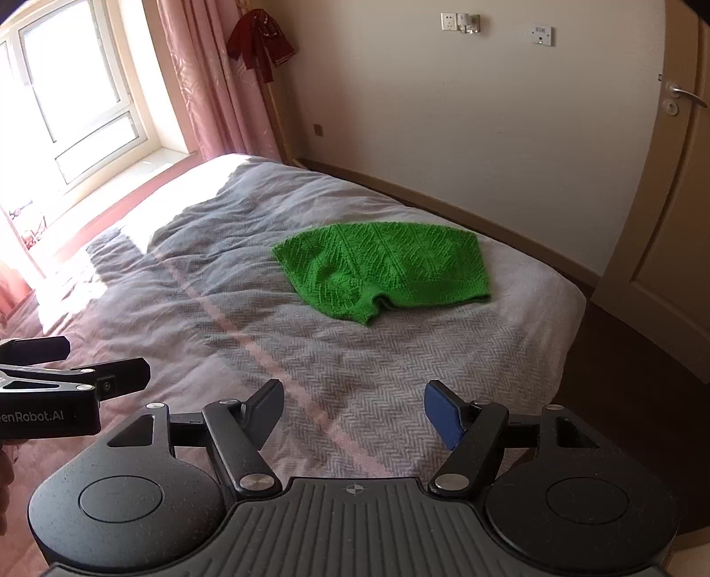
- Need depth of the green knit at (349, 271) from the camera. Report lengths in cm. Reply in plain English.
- The green knit at (349, 271) is at a depth of 71.9 cm.
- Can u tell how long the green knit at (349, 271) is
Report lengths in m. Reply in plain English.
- Lengthwise, the green knit at (349, 271) comes in at around 0.430 m.
